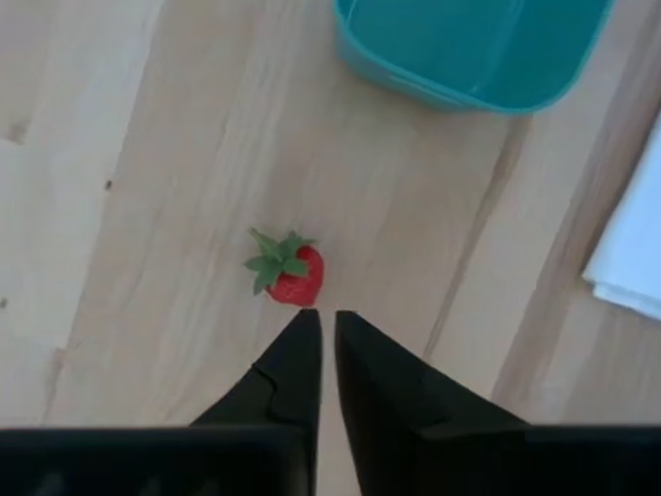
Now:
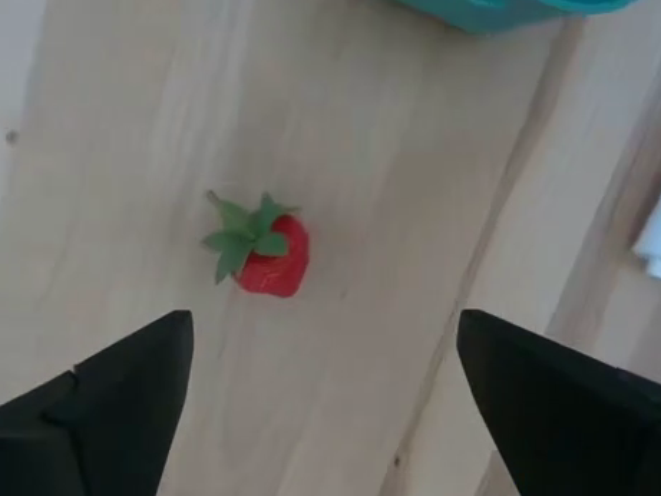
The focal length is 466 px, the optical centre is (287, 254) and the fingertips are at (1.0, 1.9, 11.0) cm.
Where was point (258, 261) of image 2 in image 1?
[286, 279]
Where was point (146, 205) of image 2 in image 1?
[204, 236]
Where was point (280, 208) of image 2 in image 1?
[302, 240]
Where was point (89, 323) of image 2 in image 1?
[157, 322]
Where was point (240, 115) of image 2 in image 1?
[274, 171]
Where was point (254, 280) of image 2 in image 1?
[282, 293]
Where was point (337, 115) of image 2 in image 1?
[347, 172]
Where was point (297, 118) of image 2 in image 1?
[317, 174]
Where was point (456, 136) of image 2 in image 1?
[437, 189]
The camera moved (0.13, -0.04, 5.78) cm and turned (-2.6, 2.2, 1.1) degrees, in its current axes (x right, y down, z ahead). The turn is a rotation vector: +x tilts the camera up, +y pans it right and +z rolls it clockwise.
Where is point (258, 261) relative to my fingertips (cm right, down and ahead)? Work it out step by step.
In image 1: (286, 279)
Lens distortion: small, but the shift is too small to rely on once the turn is undone
Depth ≈ 15.6 cm
Right of the camera = (x - centre x) * depth / focal length = (258 - 287) * 15.6 / 466 = -1.0 cm
Down from the camera = (y - centre y) * depth / focal length = (261 - 254) * 15.6 / 466 = 0.2 cm
Offset = (right, down, depth) - fingertips = (-1.0, 0.2, 15.6) - (1.0, 1.9, 11.0) = (-2.0, -1.7, 4.6) cm
Between the fingers? no
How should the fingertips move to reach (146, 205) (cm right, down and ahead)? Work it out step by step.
In image 1: (204, 236)
Lens distortion: small
Corrected for the turn = (204, 236) rotated by (2.6, -2.2, -1.1) degrees = (185, 216)
Shift in x = 185 - 146 = 39 px
Pixels from centre = 185 - 287 = -102 px
Depth = (focal length * move right - pixels from centre * move ahead) / shift = (466 * 0.13 - (-102) * 5.78) / 39 = (60.58 - (-589.56)) / 39 = 650.14 / 39 = 16.7 cm
Right of the camera = (x - centre x) * depth / focal length = (146 - 287) * 16.7 / 466 = -5.1 cm
Down from the camera = (y - centre y) * depth / focal length = (205 - 254) * 16.7 / 466 = -1.8 cm
Offset = (right, down, depth) - fingertips = (-5.1, -1.8, 16.7) - (1.0, 1.9, 11.0) = (-6.1, -3.7, 5.7) cm
Between the fingers? no
